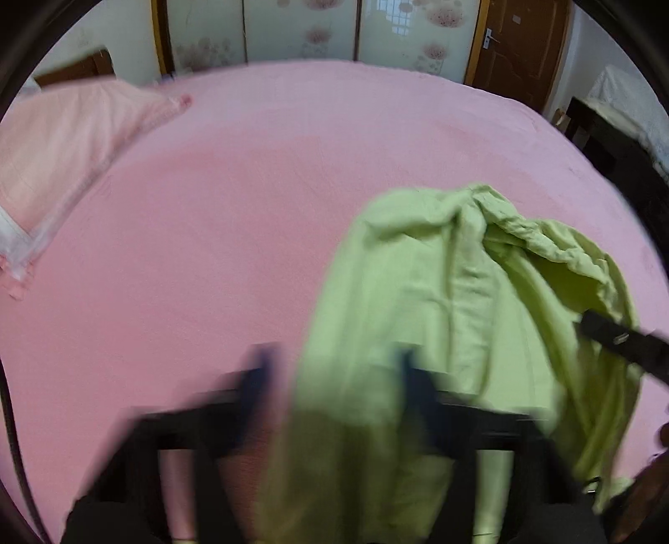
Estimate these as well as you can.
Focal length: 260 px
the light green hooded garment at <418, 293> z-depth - 0.12 m
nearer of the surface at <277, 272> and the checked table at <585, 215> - No checked table visible
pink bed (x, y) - <208, 250>
